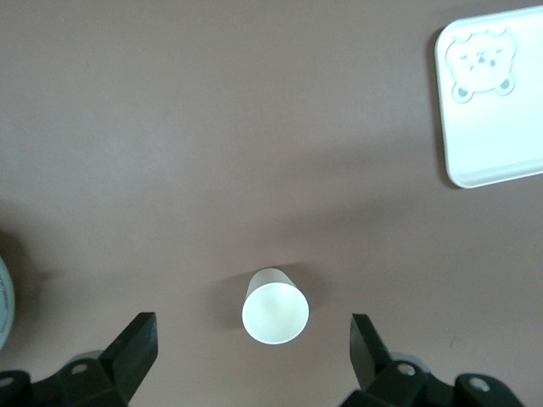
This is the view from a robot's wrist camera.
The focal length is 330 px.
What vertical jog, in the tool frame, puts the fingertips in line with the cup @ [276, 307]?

down 7.3 cm

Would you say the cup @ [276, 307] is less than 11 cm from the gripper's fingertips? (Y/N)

N

